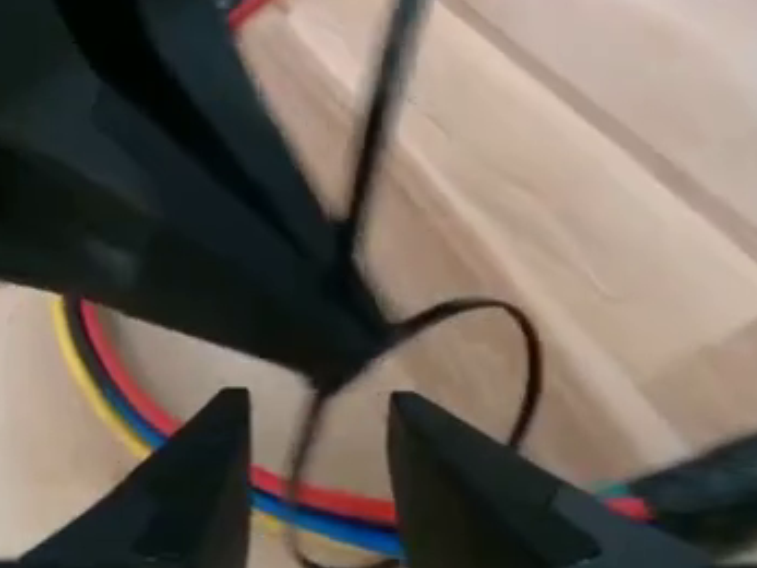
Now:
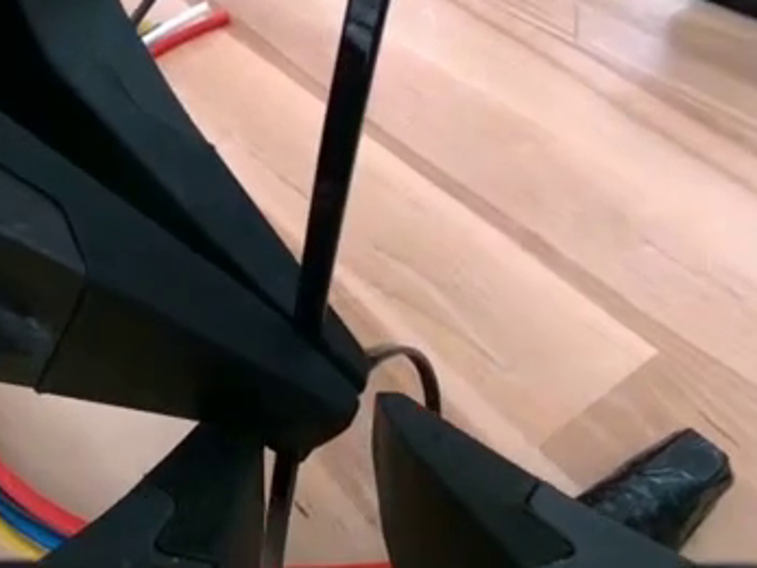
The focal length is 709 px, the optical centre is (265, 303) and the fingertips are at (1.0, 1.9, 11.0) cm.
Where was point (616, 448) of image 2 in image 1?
[724, 400]
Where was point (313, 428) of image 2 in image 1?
[339, 366]
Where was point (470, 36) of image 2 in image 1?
out of view
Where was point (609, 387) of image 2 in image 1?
[729, 332]
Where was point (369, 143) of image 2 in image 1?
[505, 63]
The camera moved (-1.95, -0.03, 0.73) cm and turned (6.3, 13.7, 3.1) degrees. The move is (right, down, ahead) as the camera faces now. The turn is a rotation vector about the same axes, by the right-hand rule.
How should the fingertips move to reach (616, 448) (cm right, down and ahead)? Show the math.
In image 1: (724, 400)
Lens distortion: small
Without the rotation = (724, 400) rotated by (-6.3, -13.7, -3.1) degrees = (524, 447)
Disparity in x = 524 - 616 = -92 px
Pixels from centre = 524 - 265 = 259 px
Depth = (focal length * move right - pixels from centre * move ahead) / disparity = (709 * (-1.95) - 259 * 0.73) / (-92) = (-1382.55 - 189.07) / (-92) = -1571.62 / (-92) = 17.1 cm
Right of the camera = (x - centre x) * depth / focal length = (616 - 265) * 17.1 / 709 = 8.5 cm
Down from the camera = (y - centre y) * depth / focal length = (448 - 303) * 17.1 / 709 = 3.5 cm
Offset = (right, down, depth) - fingertips = (8.5, 3.5, 17.1) - (1.0, 1.9, 11.0) = (7.5, 1.6, 6.1) cm
If I closed now, would that point be between the fingertips? no
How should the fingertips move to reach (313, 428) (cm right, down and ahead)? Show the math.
In image 1: (339, 366)
Lens distortion: small
Without the rotation = (339, 366) rotated by (-6.3, -13.7, -3.1) degrees = (174, 447)
Disparity in x = 174 - 313 = -139 px
Pixels from centre = 174 - 265 = -91 px
Depth = (focal length * move right - pixels from centre * move ahead) / disparity = (709 * (-1.95) - (-91) * 0.73) / (-139) = (-1382.55 - (-66.43)) / (-139) = -1316.12 / (-139) = 9.5 cm
Right of the camera = (x - centre x) * depth / focal length = (313 - 265) * 9.5 / 709 = 0.6 cm
Down from the camera = (y - centre y) * depth / focal length = (428 - 303) * 9.5 / 709 = 1.7 cm
Offset = (right, down, depth) - fingertips = (0.6, 1.7, 9.5) - (1.0, 1.9, 11.0) = (-0.4, -0.2, -1.5) cm
If I closed now, would that point be between the fingertips? yes
